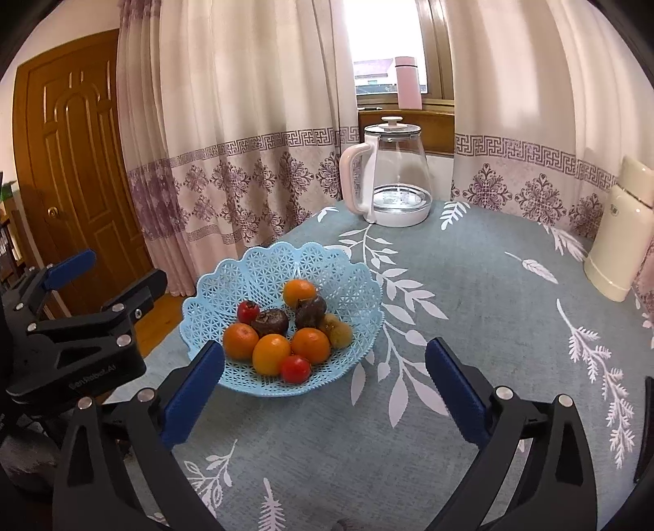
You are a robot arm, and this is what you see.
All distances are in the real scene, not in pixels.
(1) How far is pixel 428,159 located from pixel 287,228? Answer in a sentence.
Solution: I get 51.4 cm.
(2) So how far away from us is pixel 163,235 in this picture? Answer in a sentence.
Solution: Pixel 163,235 sits about 126.1 cm away.
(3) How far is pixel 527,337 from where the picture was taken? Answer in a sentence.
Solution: It's 22.0 cm away.
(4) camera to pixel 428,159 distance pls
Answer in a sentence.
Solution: I'd say 58.5 cm.
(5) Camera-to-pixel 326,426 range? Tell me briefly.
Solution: 18.9 cm from the camera.
